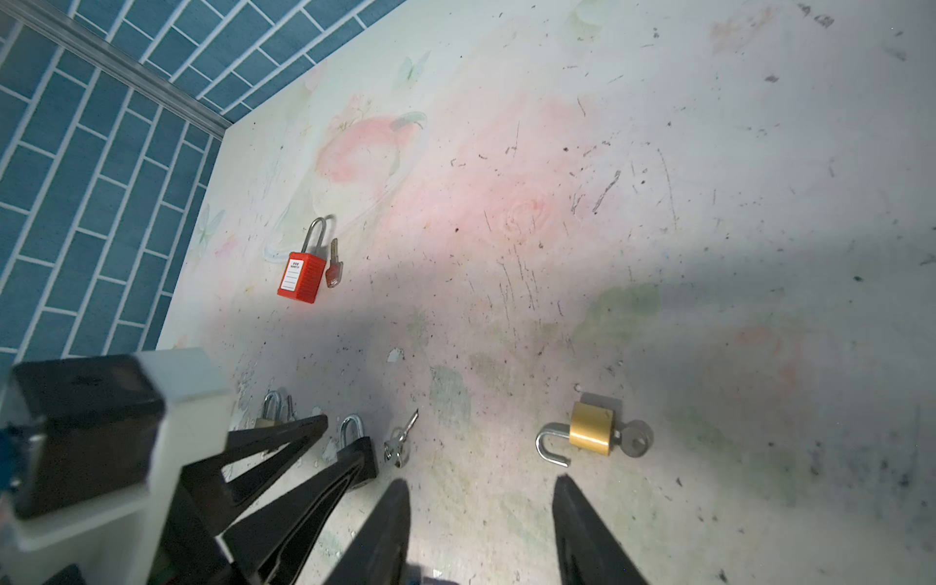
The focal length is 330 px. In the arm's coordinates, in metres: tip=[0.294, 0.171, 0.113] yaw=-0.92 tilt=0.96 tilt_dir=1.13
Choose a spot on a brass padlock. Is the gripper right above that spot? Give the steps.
Brass padlock: at (591, 427)
Where the gripper would land: (577, 467)
Gap right in the picture ~ 0.013 m
Gap up in the picture ~ 0.018 m
Picture right, in the arm's axes = (cos(yaw), sin(yaw)) = (cos(-0.92), sin(-0.92)) = (0.606, -0.796)
Picture up, in the arm's axes = (-sin(yaw), cos(yaw)) = (0.796, 0.606)
Move = gap right * picture right + gap up * picture up = 0.013 * (0.606, -0.796) + 0.018 * (0.796, 0.606) = (0.022, 0.001) m
Target = tip + move = (0.294, 0.171) + (0.022, 0.001) = (0.316, 0.172) m
Distance to move = sqrt(0.022**2 + 0.001**2) = 0.022 m
Lined up (within 0.02 m)? 0.022 >= 0.02, so no
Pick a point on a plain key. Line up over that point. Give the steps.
Plain key: at (632, 439)
Where the gripper would land: (577, 467)
Gap right in the picture ~ 0.030 m
Gap up in the picture ~ 0.013 m
Picture right, in the arm's axes = (cos(yaw), sin(yaw)) = (cos(-0.92), sin(-0.92)) = (0.606, -0.796)
Picture up, in the arm's axes = (-sin(yaw), cos(yaw)) = (0.796, 0.606)
Move = gap right * picture right + gap up * picture up = 0.030 * (0.606, -0.796) + 0.013 * (0.796, 0.606) = (0.029, -0.016) m
Target = tip + move = (0.294, 0.171) + (0.029, -0.016) = (0.323, 0.155) m
Distance to move = sqrt(0.029**2 + (-0.016)**2) = 0.033 m
Already lined up (within 0.02 m)? 0.033 >= 0.02, so no
